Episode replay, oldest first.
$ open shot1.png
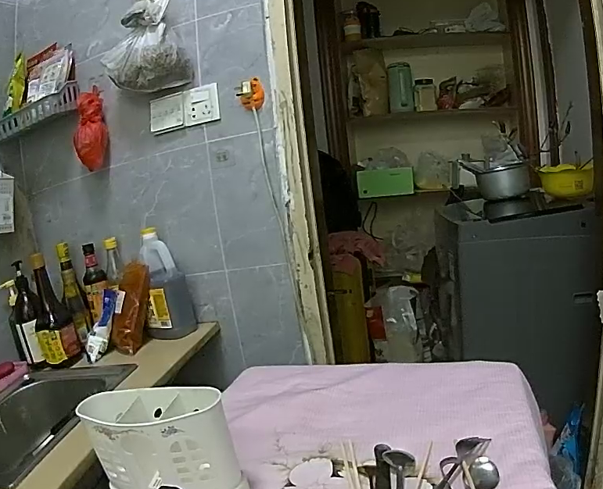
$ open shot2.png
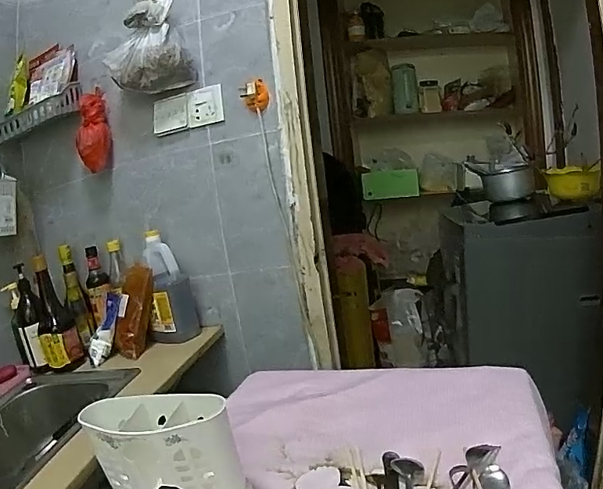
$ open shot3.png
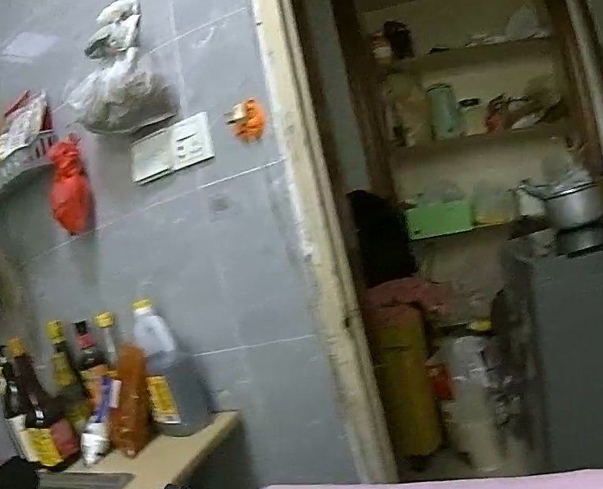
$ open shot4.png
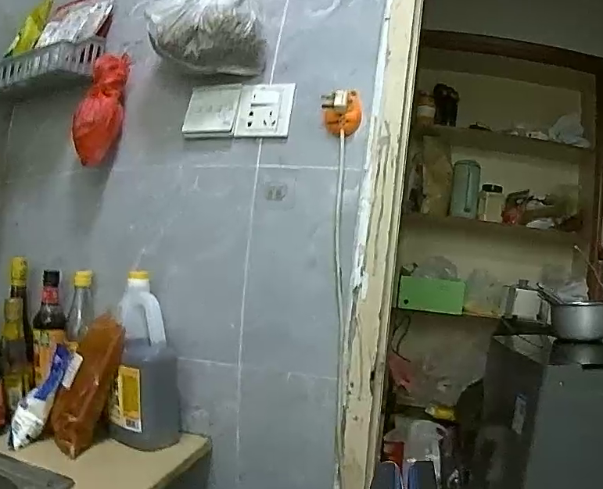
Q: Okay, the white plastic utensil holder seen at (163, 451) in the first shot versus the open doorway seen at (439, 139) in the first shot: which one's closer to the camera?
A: Should be the white plastic utensil holder.
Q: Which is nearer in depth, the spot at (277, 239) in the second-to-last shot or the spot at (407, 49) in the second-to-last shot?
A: The closer one is the spot at (277, 239) in the second-to-last shot.
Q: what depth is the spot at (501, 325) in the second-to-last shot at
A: Around 1602 mm.
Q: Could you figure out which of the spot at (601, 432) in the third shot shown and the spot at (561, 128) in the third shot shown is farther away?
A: I think the spot at (561, 128) in the third shot shown.
